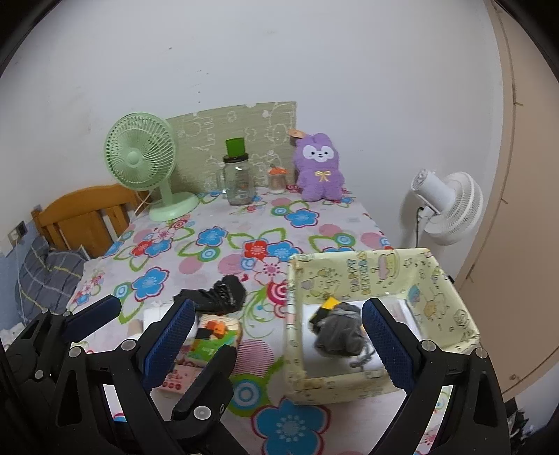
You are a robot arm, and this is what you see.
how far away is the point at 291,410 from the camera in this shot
Approximately 18.5 cm
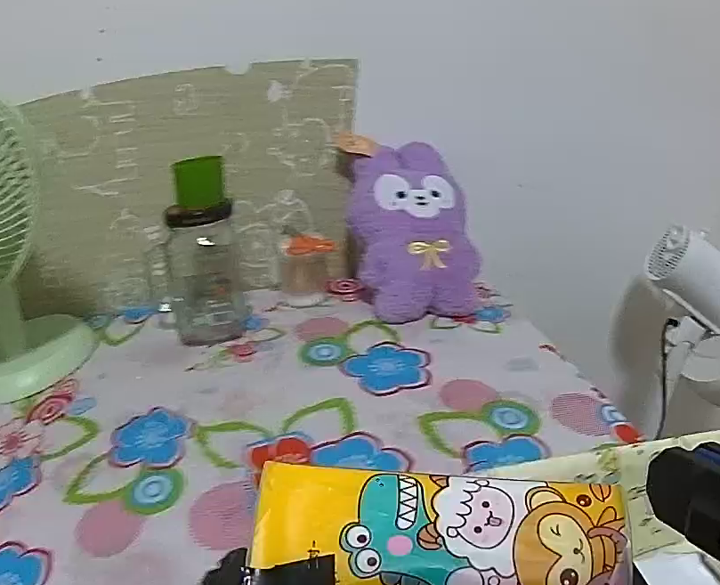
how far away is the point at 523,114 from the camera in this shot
Approximately 69.0 cm
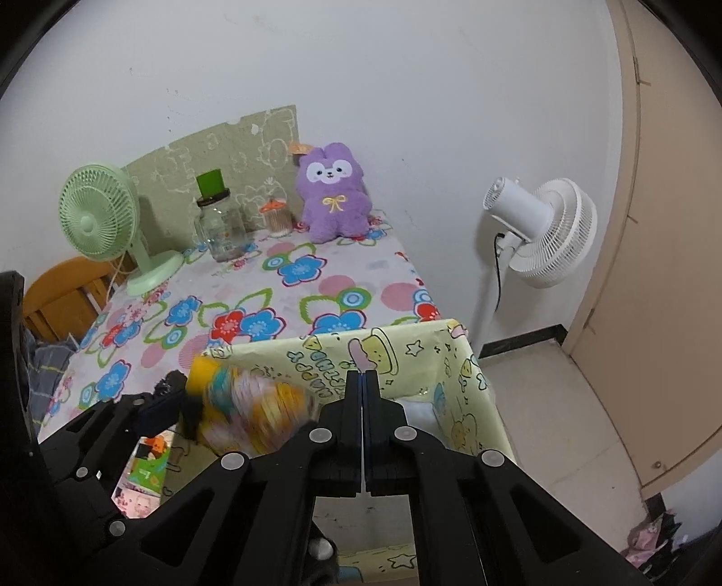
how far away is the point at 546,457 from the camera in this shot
Approximately 74.8 cm
